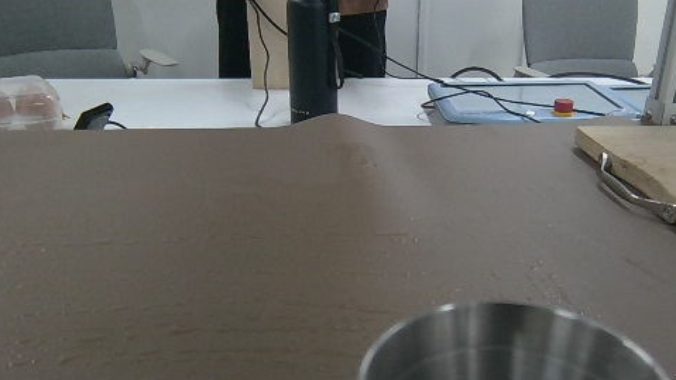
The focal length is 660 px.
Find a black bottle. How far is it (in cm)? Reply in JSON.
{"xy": [312, 9], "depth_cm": 89.7}
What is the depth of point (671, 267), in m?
0.388
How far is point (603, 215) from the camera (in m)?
0.456
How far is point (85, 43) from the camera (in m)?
2.080
